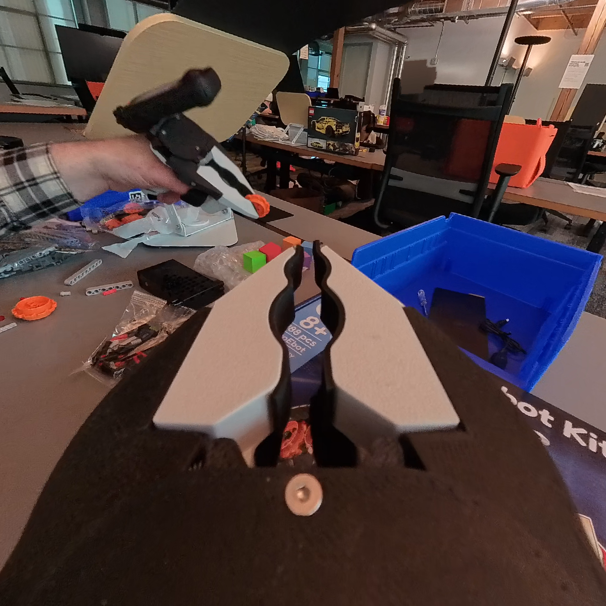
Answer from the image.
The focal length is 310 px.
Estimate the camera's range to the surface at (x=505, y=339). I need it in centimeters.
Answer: 39.9 centimeters
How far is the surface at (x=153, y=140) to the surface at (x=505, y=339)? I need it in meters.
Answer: 0.485 meters
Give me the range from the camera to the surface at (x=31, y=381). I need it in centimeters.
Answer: 30.4 centimeters
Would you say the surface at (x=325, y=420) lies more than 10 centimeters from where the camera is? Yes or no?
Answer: yes
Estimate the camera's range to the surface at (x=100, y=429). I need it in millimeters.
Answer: 65 millimeters
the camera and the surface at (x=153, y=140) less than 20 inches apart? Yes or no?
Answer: yes
